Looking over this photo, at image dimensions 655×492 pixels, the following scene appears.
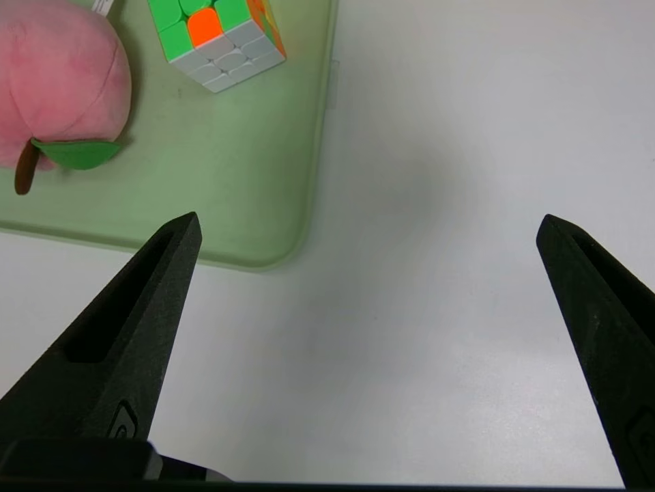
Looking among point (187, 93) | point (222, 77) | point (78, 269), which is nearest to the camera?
point (222, 77)

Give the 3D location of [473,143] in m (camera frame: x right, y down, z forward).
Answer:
(0.087, -0.061, 0.264)

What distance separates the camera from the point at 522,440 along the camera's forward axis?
0.838 ft

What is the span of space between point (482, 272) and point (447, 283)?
0.068 ft

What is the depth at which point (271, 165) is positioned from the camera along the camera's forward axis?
0.965ft

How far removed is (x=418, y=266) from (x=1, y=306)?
0.329 meters

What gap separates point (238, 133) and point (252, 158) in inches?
0.81

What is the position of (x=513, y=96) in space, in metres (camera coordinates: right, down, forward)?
(0.109, -0.088, 0.259)

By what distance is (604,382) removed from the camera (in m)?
0.086

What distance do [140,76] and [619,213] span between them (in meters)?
0.324

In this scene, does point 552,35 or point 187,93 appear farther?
point 187,93

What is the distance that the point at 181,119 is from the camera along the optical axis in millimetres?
310

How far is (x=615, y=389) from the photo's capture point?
0.082 metres

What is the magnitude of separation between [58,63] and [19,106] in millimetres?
33

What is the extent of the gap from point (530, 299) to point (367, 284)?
0.315 feet

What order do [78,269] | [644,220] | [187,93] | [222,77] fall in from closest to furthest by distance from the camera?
[644,220], [222,77], [187,93], [78,269]

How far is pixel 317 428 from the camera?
28.7cm

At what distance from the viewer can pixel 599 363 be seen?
0.290 ft

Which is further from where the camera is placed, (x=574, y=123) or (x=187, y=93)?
(x=187, y=93)

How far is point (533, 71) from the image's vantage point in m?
0.256

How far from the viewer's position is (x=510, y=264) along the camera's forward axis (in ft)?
0.848

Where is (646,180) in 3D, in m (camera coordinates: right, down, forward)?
(0.176, -0.036, 0.242)
